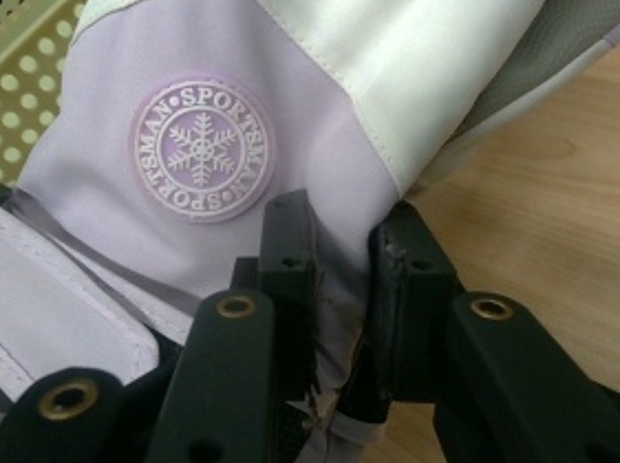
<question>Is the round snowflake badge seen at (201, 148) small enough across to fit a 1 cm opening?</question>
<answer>no</answer>
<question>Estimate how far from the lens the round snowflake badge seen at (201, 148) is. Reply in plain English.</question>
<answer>9.1 cm from the camera.</answer>
